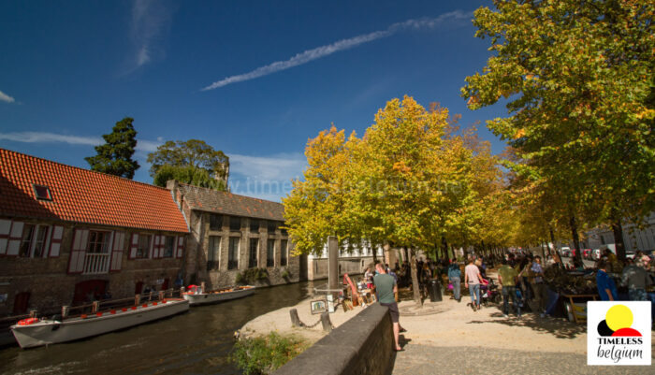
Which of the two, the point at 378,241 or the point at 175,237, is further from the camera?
the point at 175,237

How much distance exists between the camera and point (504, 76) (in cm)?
898

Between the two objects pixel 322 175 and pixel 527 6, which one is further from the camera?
pixel 322 175

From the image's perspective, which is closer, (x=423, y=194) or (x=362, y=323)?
(x=362, y=323)

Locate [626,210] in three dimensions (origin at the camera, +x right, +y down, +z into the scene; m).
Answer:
(6.97, 0.55, 7.11)

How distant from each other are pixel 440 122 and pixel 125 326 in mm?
18174

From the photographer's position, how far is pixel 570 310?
832 centimetres

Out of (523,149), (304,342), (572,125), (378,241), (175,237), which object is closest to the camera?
(572,125)

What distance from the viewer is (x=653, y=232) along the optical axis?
103ft

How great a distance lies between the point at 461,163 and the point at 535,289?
586cm

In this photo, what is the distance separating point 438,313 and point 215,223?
73.0 ft

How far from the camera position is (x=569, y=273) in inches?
516

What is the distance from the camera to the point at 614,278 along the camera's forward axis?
9523mm

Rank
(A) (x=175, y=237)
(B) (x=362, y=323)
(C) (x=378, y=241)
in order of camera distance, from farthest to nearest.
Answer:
(A) (x=175, y=237), (C) (x=378, y=241), (B) (x=362, y=323)

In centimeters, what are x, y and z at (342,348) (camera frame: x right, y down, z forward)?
(17, 178, 337)

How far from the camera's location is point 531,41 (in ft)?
25.8

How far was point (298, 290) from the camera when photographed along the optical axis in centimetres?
2878

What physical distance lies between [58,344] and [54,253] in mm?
5643

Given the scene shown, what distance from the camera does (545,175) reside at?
22.3ft

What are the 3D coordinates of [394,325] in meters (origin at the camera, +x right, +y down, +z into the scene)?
(1.43, 2.97, 6.54)

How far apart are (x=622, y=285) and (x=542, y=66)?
5725 millimetres

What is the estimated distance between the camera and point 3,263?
14.3 m

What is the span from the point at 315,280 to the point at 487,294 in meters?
28.0
